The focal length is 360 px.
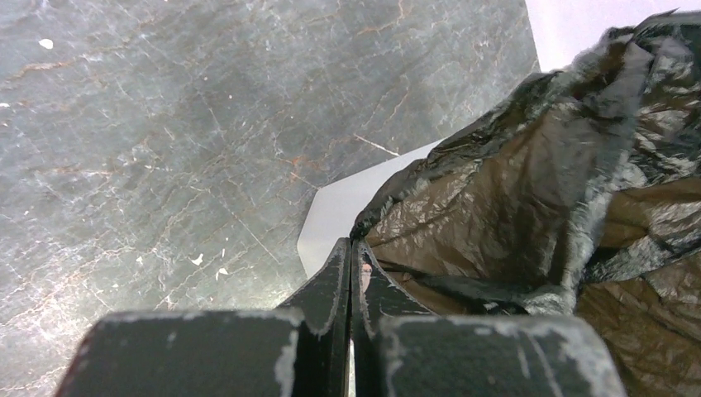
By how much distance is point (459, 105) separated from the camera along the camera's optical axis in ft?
1.633

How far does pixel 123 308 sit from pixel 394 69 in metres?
0.377

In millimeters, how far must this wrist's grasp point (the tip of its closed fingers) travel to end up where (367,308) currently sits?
71

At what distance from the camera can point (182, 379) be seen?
0.098ft

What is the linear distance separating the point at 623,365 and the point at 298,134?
1.085ft

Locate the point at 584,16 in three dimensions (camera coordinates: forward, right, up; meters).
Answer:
(0.556, 0.359, 0.289)

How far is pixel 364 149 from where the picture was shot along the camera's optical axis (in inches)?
16.37

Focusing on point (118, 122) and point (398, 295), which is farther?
point (118, 122)

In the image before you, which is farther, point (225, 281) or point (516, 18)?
point (516, 18)

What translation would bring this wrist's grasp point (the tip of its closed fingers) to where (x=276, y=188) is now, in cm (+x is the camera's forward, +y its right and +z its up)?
(21.2, -7.8, 2.9)

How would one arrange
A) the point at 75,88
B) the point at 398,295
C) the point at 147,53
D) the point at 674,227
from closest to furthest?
the point at 398,295, the point at 674,227, the point at 75,88, the point at 147,53

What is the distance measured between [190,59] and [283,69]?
87 millimetres

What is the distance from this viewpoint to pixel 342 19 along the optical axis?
1.319 feet

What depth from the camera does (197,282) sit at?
1.057ft

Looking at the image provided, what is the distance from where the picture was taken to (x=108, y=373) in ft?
0.099

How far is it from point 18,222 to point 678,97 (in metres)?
0.437

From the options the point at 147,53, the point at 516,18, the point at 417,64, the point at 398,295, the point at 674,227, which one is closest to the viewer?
the point at 398,295

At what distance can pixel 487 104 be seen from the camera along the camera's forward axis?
0.529 metres

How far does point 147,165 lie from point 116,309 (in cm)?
12.2

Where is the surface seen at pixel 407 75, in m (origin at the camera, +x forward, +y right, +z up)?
(0.451, 0.065, 0.157)

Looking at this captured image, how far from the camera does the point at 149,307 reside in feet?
0.992

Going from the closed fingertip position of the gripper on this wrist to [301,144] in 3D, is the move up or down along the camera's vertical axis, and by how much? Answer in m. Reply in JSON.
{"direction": "up", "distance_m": 0.077}

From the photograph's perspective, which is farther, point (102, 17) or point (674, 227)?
point (102, 17)

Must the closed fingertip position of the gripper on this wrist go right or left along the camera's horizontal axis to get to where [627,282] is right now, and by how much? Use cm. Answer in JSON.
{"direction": "right", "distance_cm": 18.8}

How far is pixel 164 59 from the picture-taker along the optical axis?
1.016 feet

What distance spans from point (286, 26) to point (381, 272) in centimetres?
34.1

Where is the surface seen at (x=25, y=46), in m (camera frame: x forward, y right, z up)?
(0.262, -0.245, 0.113)
